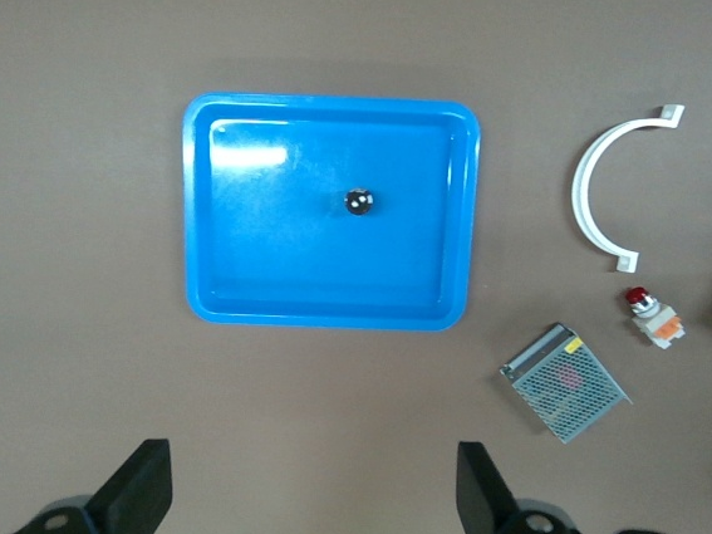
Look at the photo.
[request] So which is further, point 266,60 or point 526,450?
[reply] I'd go with point 526,450.
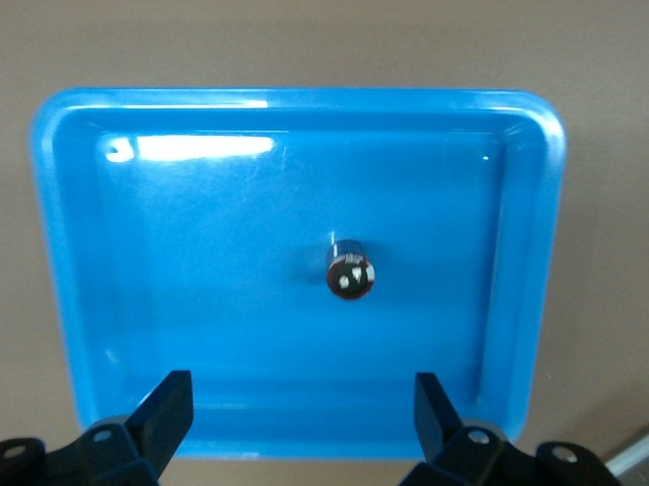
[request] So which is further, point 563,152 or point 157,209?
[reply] I'd go with point 157,209.
